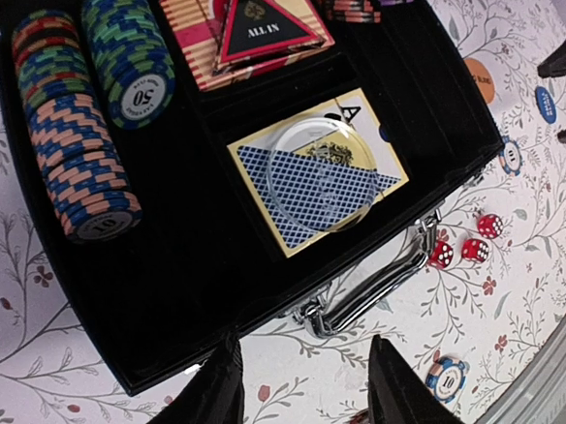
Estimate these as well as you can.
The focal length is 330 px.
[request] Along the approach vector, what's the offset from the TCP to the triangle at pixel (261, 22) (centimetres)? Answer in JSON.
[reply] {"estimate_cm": 12.6}
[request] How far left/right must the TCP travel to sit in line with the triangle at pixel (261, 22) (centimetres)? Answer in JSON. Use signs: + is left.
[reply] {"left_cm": 2.5}
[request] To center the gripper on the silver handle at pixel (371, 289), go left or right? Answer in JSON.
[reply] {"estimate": "right"}
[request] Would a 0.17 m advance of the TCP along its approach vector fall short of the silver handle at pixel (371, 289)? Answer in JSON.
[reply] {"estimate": false}
